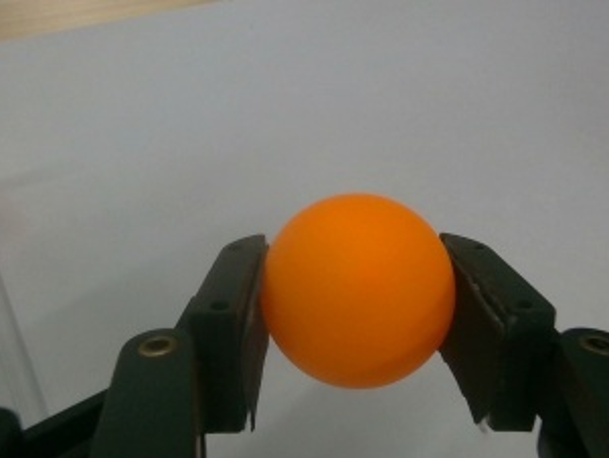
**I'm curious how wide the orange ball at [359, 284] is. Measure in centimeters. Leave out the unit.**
3.5

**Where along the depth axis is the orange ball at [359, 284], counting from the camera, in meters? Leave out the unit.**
0.067

